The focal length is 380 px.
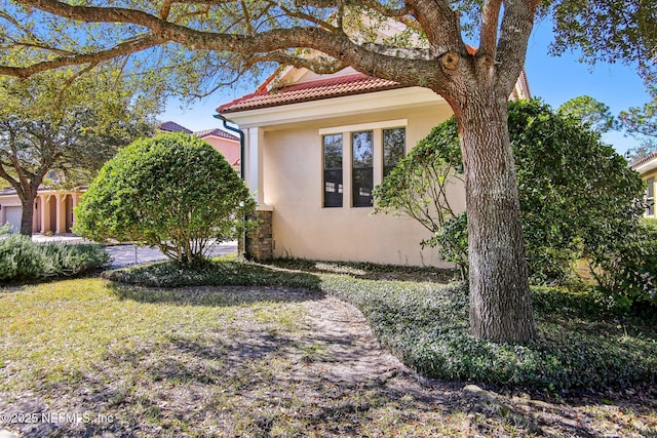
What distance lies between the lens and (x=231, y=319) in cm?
472

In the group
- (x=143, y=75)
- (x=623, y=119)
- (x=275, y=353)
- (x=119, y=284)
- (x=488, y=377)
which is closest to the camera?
(x=488, y=377)

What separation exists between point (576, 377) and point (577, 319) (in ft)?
6.12

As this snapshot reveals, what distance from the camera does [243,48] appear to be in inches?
144

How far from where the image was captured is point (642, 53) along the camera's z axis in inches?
213

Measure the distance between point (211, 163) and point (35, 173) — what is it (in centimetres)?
1149

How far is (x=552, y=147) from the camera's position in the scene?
435 cm

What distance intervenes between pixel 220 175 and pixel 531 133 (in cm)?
537

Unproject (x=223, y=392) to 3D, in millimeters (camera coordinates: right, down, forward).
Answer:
(-767, 1265, 2777)

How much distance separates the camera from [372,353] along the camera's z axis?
3.70 metres

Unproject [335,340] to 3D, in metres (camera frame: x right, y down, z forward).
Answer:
(0.07, 1.30, 4.09)

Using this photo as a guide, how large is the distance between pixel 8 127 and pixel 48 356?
529 inches

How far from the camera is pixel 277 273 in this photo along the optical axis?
7.75 m

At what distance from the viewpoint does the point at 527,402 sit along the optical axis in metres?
2.65

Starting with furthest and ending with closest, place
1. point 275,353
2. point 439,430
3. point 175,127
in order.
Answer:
point 175,127
point 275,353
point 439,430

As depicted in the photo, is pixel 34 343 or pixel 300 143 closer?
pixel 34 343

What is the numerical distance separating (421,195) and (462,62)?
3.35 metres

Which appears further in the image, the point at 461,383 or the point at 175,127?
the point at 175,127

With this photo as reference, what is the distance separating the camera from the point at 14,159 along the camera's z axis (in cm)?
1322

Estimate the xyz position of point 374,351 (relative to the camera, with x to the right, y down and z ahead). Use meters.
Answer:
(0.45, 1.30, 3.75)

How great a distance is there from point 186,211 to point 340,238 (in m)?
4.15

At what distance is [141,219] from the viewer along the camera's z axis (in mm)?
7035

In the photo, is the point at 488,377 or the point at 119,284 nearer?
the point at 488,377
